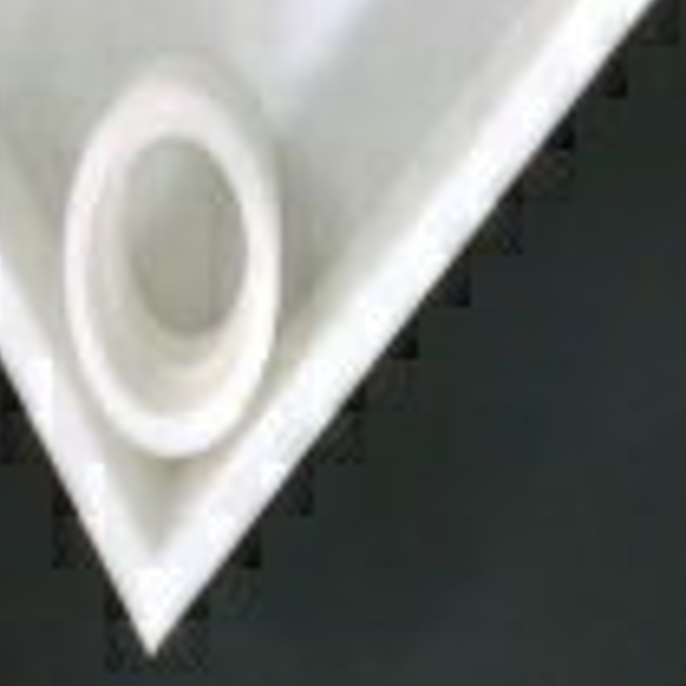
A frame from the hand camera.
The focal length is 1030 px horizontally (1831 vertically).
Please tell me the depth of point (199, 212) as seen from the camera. 18.3 cm
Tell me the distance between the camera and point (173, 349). 17.6 cm
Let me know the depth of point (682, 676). 20.1 cm
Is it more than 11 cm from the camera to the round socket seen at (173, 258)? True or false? True
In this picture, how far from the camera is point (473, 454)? 19.3 cm
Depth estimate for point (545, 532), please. 19.6 cm
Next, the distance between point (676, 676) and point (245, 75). 10.5 cm
